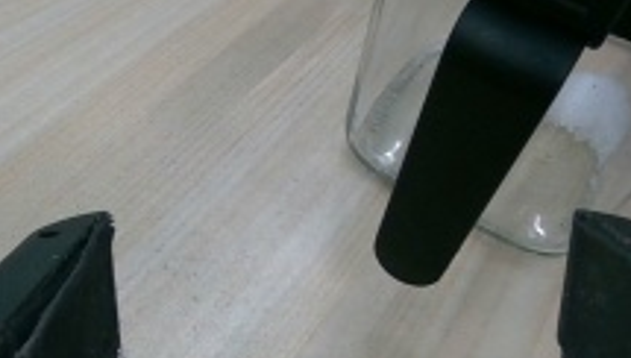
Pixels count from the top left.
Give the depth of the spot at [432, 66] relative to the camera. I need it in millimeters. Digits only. 135
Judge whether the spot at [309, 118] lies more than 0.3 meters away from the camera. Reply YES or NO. NO.
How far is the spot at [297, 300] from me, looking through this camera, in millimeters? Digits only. 147
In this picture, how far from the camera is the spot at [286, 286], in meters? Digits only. 0.150
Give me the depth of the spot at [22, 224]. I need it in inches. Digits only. 5.8
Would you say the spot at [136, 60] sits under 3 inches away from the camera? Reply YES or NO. NO.
